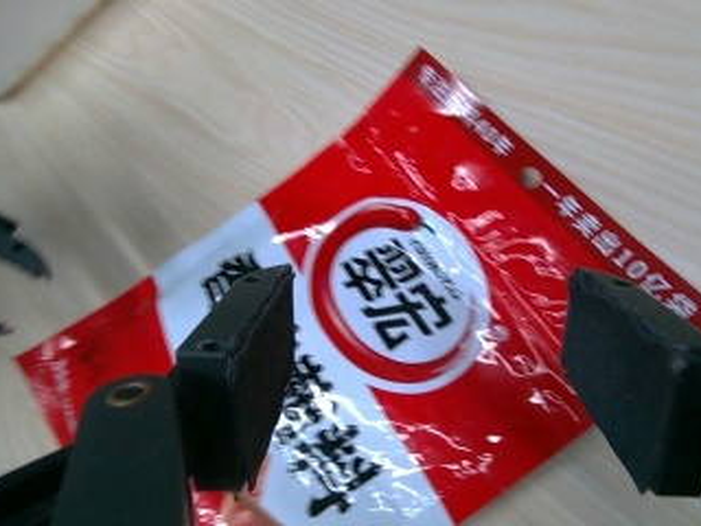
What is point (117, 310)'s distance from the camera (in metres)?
0.217

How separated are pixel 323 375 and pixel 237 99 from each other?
6.53 inches

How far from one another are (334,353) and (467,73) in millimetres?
140

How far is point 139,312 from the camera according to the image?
0.690ft

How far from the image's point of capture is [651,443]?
6.7 centimetres

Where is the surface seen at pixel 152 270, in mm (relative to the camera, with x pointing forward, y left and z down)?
(235, 95, 4)

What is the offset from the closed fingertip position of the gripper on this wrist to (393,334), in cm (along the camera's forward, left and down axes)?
(6.2, 0.1, 1.9)

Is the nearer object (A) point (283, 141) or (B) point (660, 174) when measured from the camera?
(B) point (660, 174)

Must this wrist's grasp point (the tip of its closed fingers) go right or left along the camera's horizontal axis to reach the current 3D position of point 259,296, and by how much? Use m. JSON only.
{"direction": "left", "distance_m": 0.033}

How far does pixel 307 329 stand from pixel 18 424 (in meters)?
0.149

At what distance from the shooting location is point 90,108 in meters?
0.309

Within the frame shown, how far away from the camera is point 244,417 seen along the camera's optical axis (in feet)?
0.233

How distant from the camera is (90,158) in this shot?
0.287 m

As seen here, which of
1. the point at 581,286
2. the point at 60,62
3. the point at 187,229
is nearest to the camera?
the point at 581,286

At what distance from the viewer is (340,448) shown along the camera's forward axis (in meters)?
0.162

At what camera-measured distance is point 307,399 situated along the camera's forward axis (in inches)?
6.79

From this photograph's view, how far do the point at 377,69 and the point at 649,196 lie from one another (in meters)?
0.139

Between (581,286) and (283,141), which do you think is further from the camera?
(283,141)

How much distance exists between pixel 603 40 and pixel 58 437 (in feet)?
0.929

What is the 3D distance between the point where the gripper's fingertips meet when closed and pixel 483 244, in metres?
0.072

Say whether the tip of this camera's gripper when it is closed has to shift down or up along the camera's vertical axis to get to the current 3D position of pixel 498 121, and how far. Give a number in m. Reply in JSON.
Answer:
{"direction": "up", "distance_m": 0.063}

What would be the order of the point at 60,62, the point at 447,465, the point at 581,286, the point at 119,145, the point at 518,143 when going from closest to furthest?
1. the point at 581,286
2. the point at 447,465
3. the point at 518,143
4. the point at 119,145
5. the point at 60,62

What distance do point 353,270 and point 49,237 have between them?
187 mm

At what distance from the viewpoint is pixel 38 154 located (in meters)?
0.308

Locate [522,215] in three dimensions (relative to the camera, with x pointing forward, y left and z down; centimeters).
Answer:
(17.4, -6.4, -1.8)

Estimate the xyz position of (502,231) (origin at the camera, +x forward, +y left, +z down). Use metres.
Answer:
(0.174, -0.057, -0.012)
